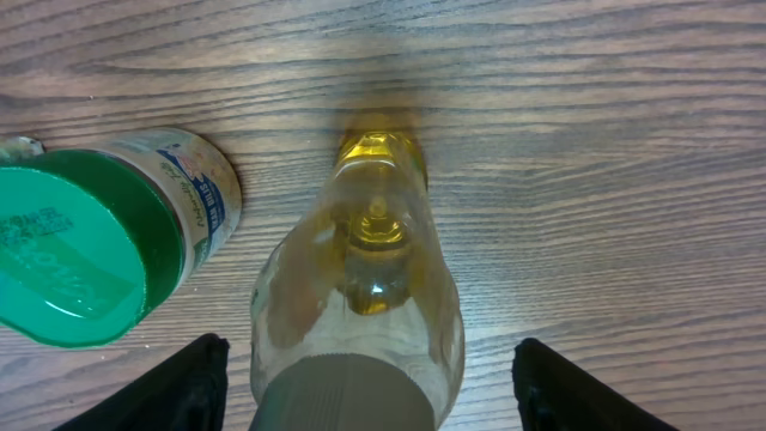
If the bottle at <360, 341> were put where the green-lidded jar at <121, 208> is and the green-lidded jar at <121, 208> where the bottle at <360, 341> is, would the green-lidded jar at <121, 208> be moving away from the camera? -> no
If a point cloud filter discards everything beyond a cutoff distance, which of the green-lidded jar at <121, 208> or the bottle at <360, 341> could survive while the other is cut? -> the bottle
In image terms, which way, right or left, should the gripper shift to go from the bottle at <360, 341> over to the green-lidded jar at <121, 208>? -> left
